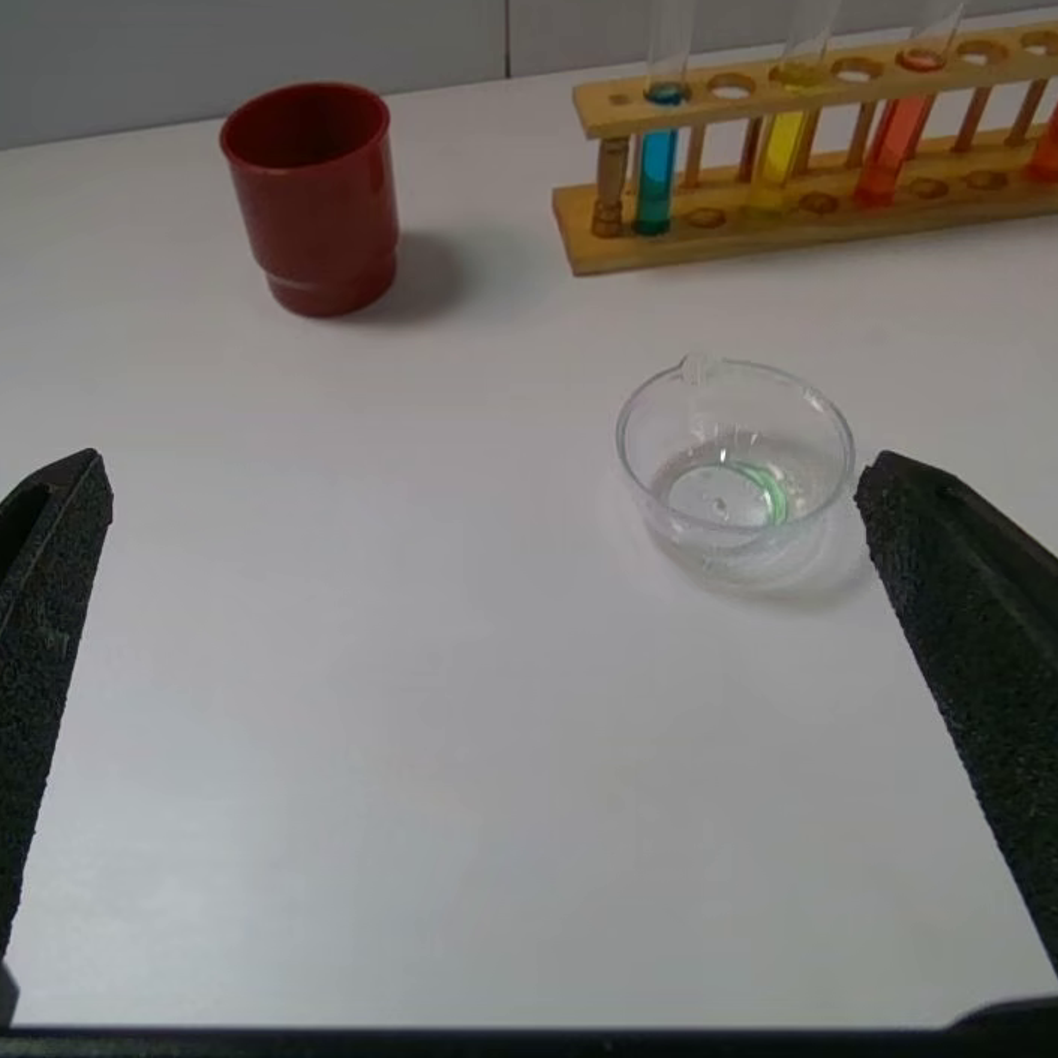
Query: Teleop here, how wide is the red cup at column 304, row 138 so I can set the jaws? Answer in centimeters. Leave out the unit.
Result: 7.3
